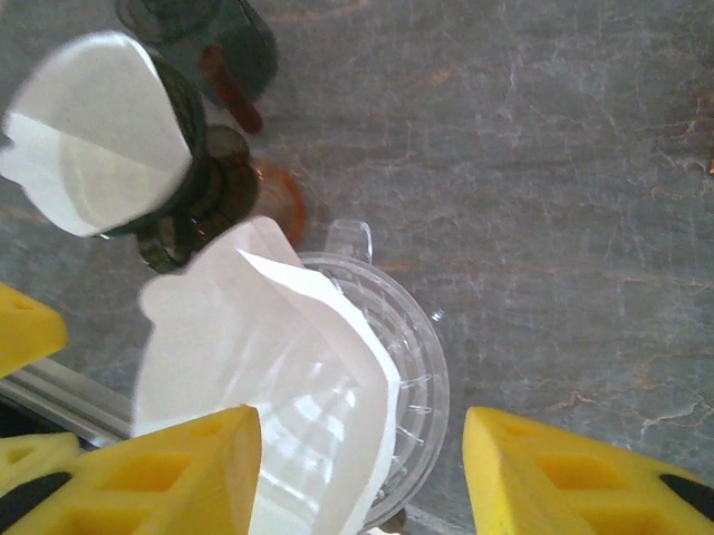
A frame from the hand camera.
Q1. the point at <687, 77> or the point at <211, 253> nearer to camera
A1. The point at <211, 253>.

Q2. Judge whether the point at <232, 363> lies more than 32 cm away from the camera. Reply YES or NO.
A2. NO.

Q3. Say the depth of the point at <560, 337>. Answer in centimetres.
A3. 31.8 cm.

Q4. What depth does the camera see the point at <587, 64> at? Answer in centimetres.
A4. 34.8 cm.

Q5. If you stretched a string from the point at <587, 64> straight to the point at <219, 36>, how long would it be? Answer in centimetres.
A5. 29.4 cm.

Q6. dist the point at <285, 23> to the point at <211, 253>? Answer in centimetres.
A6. 35.1 cm.

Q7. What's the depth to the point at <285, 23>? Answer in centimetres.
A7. 42.2 cm.

